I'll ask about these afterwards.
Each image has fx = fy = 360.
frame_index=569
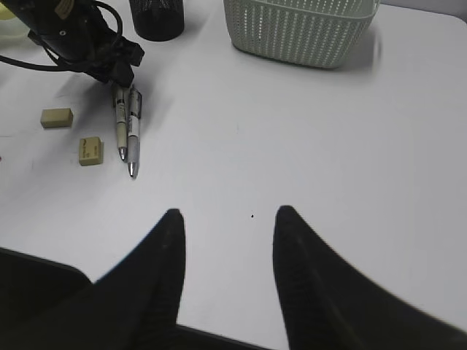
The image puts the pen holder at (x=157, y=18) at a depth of 0.495 metres.
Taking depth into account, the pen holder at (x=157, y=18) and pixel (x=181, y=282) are 0.458 metres apart.
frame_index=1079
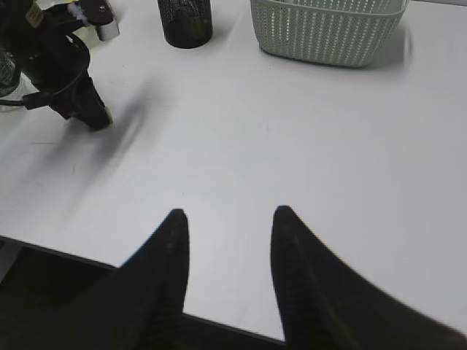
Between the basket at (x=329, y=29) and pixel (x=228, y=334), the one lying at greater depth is the basket at (x=329, y=29).
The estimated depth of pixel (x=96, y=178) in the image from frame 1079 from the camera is 0.399 metres.
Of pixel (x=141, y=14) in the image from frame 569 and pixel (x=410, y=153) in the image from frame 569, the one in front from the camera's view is pixel (x=410, y=153) in the image from frame 569.
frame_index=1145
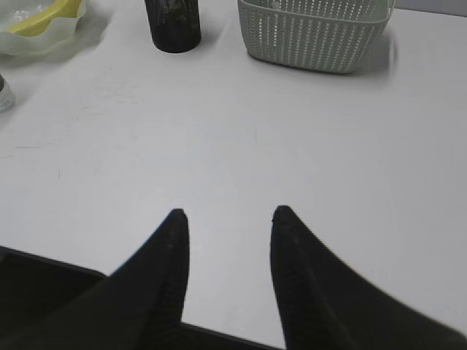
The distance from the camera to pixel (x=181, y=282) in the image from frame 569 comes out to 0.112 metres.
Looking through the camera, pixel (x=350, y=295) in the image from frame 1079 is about 0.071 metres away.
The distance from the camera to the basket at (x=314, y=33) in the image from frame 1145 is 0.454 metres.
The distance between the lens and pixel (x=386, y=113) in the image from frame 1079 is 0.440 metres.
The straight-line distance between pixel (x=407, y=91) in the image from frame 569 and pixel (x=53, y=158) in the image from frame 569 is 0.441 metres.
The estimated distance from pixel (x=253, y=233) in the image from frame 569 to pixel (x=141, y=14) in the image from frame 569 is 0.342 metres.
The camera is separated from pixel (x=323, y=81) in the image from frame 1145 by 0.493 metres.
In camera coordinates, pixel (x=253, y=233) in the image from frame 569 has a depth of 0.349 metres.
